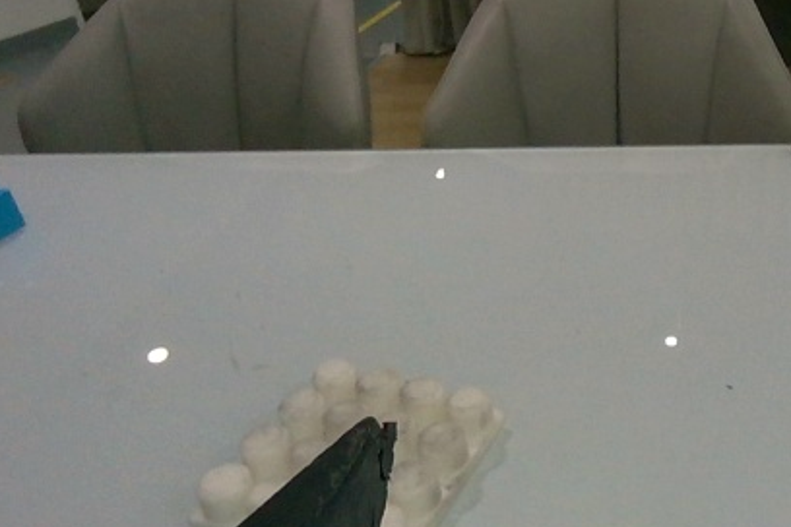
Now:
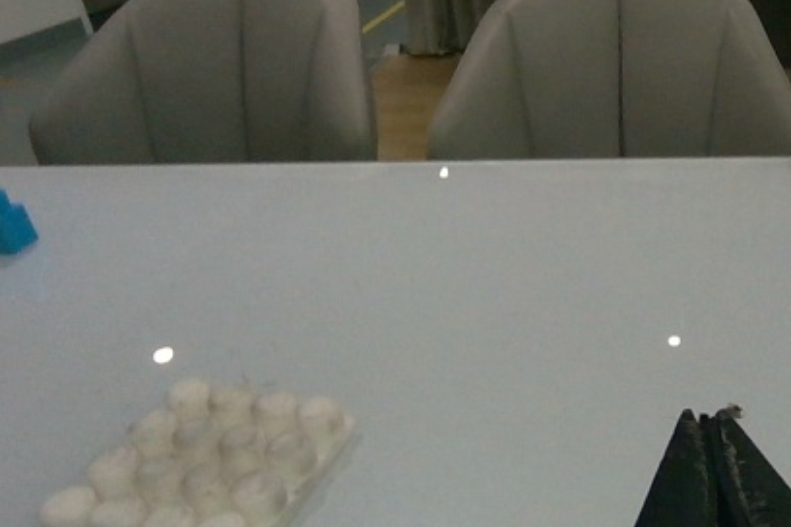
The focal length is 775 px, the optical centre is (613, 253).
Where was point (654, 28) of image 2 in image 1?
[651, 17]
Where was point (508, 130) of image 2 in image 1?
[504, 120]
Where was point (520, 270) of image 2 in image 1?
[516, 255]
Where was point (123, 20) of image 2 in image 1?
[114, 8]
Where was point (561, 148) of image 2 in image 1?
[557, 138]
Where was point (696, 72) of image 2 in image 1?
[694, 61]
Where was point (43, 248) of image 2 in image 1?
[32, 236]
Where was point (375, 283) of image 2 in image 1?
[368, 269]
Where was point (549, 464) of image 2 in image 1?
[545, 445]
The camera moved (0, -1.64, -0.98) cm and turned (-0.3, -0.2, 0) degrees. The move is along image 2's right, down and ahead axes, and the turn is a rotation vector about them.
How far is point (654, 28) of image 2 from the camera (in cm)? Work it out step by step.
Same point in image 1: (651, 17)
Lens distortion: small
With the camera's turn undone = (651, 17) rotated by (0.3, 0.2, 0) degrees = (654, 13)
Parallax in y = 13 − 28 = -15 px
Pixels from centre = 13 − 253 = -240 px
Depth = (focal length × move down − pixels from centre × move ahead) / parallax = (775 × (-1.64) − (-240) × (-0.98)) / (-15) = (-1271 − 235.2) / (-15) = -1506.2 / (-15) = 100.4 cm
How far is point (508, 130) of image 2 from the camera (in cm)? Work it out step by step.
Same point in image 1: (504, 120)
Lens distortion: small
With the camera's turn undone = (504, 120) rotated by (0.3, 0.2, 0) degrees = (507, 116)
Parallax in y = 116 − 130 = -14 px
Pixels from centre = 116 − 253 = -137 px
Depth = (focal length × move down − pixels from centre × move ahead) / parallax = (775 × (-1.64) − (-137) × (-0.98)) / (-14) = (-1271 − 134.26) / (-14) = -1405.26 / (-14) = 100.4 cm
